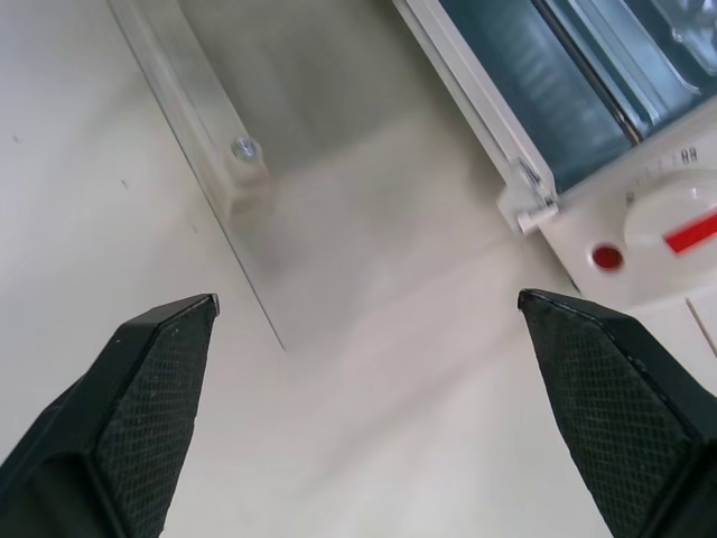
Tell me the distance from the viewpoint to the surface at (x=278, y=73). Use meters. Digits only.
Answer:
0.231
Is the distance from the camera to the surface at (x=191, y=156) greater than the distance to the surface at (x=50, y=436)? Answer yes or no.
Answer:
yes
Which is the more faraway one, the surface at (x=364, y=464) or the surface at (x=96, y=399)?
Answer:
surface at (x=364, y=464)
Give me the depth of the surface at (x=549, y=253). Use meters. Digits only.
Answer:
0.241
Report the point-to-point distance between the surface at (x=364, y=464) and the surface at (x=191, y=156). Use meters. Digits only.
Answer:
0.151
